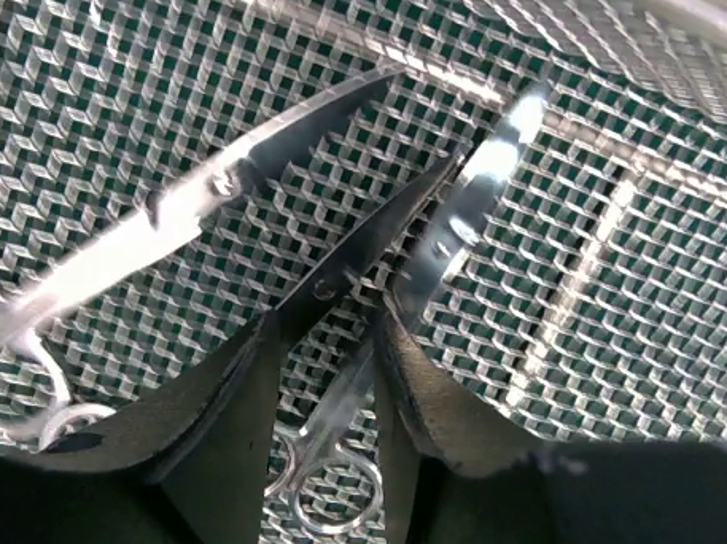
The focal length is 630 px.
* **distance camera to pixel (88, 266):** 15cm.
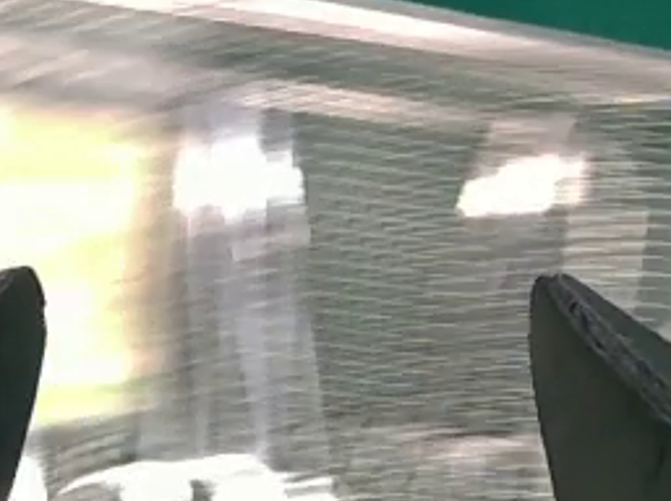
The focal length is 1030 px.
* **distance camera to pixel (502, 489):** 34cm.
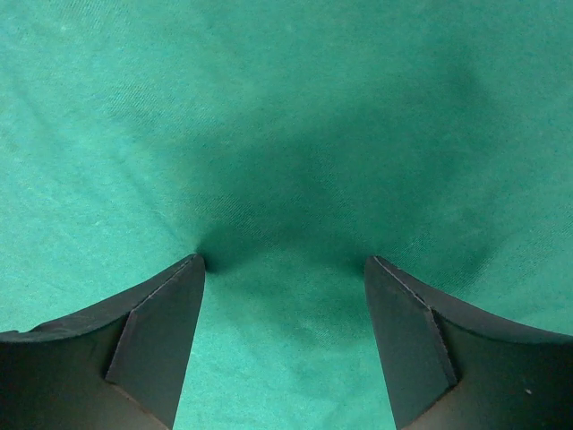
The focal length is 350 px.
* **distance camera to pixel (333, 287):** 15cm.
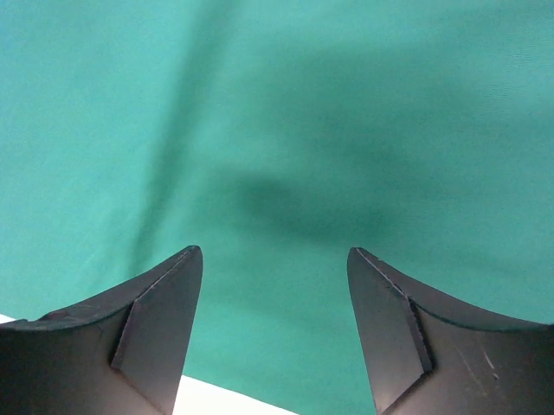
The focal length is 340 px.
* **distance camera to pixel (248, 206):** 19cm.
